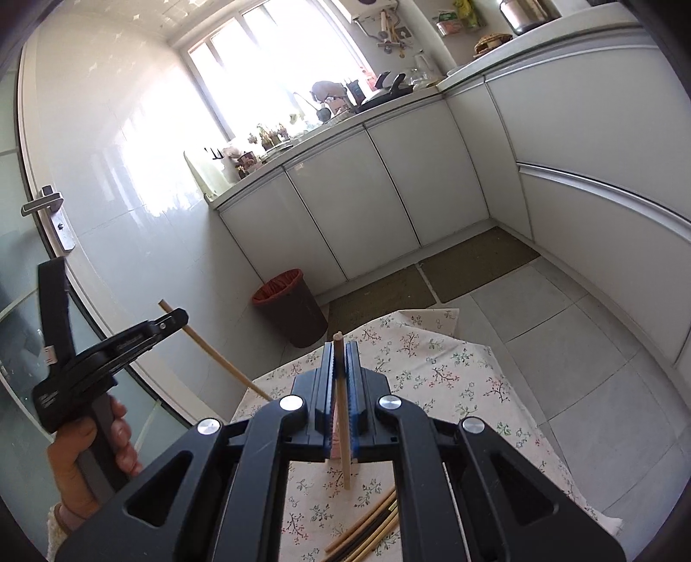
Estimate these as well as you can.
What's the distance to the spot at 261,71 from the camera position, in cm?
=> 135.1 centimeters
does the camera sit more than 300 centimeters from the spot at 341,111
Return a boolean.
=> False
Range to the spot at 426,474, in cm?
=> 4.6 centimeters
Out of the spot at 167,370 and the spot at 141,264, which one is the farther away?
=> The spot at 141,264
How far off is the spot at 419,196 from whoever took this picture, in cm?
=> 114.2 centimeters
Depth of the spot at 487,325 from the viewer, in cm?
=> 77.9 centimeters
